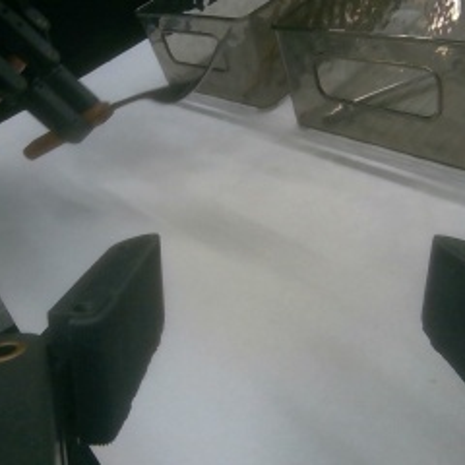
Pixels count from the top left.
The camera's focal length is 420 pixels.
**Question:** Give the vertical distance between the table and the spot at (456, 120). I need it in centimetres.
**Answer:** ~3.6 centimeters

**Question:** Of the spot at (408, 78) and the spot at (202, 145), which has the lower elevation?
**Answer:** the spot at (202, 145)

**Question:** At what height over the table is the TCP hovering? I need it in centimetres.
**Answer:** ~9.2 centimeters

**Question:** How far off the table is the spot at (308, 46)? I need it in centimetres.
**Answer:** ~6.6 centimeters

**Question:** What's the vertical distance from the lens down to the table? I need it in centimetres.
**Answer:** ~17.6 centimeters

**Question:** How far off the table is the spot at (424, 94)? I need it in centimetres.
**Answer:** ~4.6 centimeters

